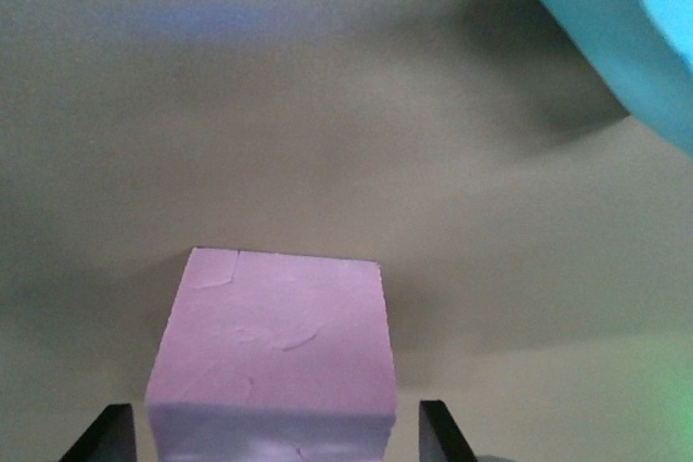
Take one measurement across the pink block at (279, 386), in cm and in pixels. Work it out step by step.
Actual span: about 6.0 cm
Edges: (149, 379), (395, 394)
Span in pixels = sqrt((395 - 149)^2 + (394 - 379)^2) = 246 px
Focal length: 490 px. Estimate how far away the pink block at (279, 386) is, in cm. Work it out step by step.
Distance from the camera = focal length * actual span / span in pixels = 490 * 6.0 / 246 = 12.0 cm
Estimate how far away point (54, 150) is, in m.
0.141
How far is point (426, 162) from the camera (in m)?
0.143
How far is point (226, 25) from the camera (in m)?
0.122
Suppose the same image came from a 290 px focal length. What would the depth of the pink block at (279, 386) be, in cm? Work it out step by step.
Distance from the camera = focal length * actual span / span in pixels = 290 * 6.0 / 246 = 7.1 cm
